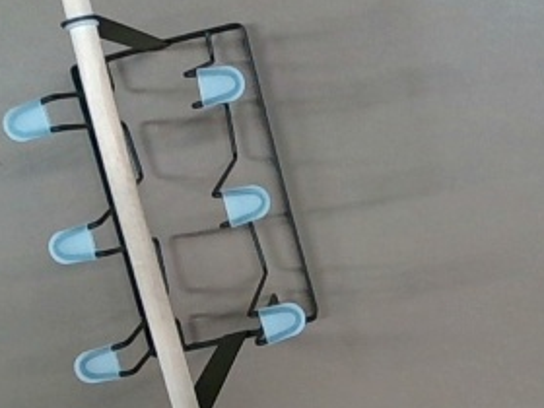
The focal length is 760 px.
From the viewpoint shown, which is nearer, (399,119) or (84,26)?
(84,26)

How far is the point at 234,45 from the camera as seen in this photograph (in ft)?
1.812

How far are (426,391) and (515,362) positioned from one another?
2.82 inches

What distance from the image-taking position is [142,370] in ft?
1.940

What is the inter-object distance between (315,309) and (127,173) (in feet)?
0.766

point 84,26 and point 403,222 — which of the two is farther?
point 403,222

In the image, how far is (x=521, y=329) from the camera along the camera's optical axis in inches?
22.01

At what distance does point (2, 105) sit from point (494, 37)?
1.199 feet

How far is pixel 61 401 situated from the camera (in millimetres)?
601

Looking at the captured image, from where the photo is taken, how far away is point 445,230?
0.555 meters

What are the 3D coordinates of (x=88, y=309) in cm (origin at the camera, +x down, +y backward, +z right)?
(8.1, -58.9, -14.0)

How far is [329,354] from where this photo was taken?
0.576 metres

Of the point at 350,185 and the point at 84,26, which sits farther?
the point at 350,185

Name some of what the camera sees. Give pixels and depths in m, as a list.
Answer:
- holder (135, 222): 0.388 m

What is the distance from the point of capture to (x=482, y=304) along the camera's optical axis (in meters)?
0.559

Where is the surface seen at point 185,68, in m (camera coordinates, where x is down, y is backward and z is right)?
(-0.099, -0.558, -0.063)

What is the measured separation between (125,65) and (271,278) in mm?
191

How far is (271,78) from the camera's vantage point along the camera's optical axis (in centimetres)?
55.3
